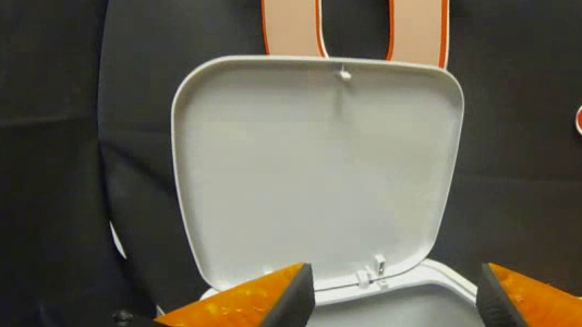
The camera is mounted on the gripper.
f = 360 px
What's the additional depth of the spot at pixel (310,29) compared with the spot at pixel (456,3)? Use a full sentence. The distance from the camera to the spot at pixel (310,29) exceeds that to the spot at pixel (456,3) by 11.1 cm.
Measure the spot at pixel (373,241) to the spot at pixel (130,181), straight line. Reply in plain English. Straight-line distance, the spot at pixel (373,241) to the spot at pixel (130,181): 56.5 cm.
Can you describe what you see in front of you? A white plastic container with rounded corners has its hinged lid standing open, with the inside of the lid facing me. Two orange-tipped gripper fingers reach in at the bottom of the view. Behind the lid is dark material with part of a large pale peach shape outlined in orange and white.
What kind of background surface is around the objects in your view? It is a black, slightly creased surface that looks like fabric or sheeting.
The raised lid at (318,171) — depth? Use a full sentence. The raised lid at (318,171) has a depth from the camera of 25.1 cm.
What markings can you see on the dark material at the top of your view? It has a pale peach shape edged with orange and white lines.
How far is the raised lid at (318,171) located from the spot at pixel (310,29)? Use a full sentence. distance from the raised lid at (318,171) to the spot at pixel (310,29) is roughly 30.2 cm
